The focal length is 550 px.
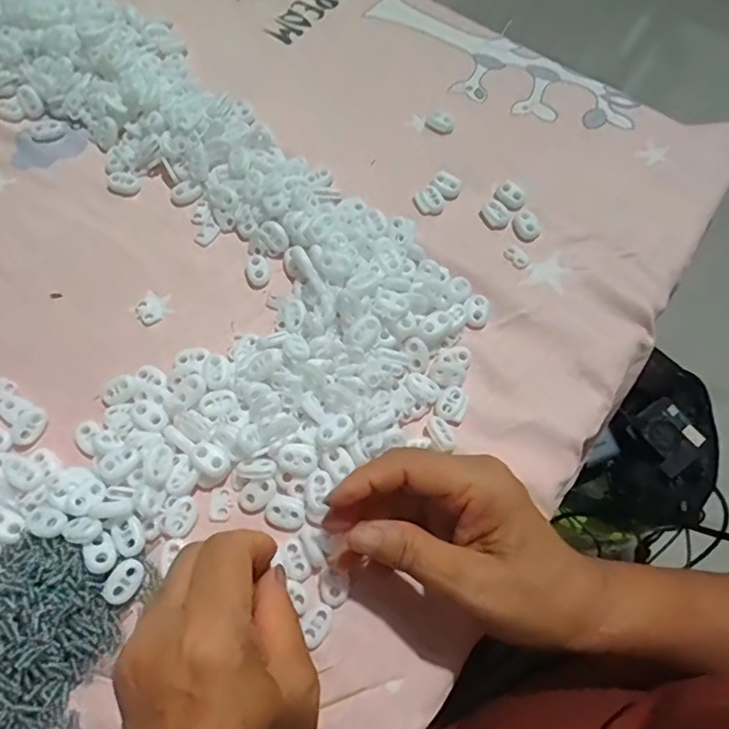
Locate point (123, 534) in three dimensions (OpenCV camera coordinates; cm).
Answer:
(-12.8, 9.1, 29.2)

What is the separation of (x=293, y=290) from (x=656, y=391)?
0.520 metres

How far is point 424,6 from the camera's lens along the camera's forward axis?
460 millimetres

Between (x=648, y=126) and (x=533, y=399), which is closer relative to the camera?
(x=533, y=399)

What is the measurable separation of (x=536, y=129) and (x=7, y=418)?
41.0 centimetres

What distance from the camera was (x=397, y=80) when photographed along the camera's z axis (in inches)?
17.06

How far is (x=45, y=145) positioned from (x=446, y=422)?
0.348 m

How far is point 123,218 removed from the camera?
379 millimetres

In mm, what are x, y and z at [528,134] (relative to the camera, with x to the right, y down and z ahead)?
(124, -173, 413)

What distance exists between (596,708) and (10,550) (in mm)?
311

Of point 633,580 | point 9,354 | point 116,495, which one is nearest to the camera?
point 633,580

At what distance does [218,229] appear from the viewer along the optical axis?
1.236ft

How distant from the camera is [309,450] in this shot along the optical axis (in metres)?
0.310

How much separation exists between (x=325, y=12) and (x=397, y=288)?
0.274 m

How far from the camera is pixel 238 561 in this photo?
22.6cm

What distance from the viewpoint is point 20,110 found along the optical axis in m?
0.403

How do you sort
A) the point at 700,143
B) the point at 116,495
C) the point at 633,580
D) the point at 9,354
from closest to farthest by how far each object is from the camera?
the point at 633,580 → the point at 116,495 → the point at 9,354 → the point at 700,143

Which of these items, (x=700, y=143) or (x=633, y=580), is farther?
(x=700, y=143)

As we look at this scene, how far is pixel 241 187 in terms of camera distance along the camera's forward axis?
37.6cm

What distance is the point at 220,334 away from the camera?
350mm

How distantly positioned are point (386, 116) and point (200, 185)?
15.4cm

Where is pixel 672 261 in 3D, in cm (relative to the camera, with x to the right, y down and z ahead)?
(21.4, -7.2, 38.2)

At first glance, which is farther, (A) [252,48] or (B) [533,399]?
(A) [252,48]
